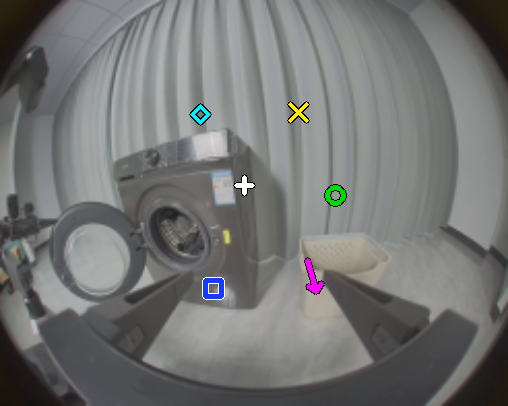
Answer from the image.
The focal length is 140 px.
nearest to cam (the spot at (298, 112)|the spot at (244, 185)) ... spot at (244, 185)
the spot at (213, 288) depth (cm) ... 57.4
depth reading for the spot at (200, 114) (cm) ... 81.8
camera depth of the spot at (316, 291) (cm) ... 46.1
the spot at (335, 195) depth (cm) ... 81.9
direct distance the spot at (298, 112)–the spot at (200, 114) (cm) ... 65.4
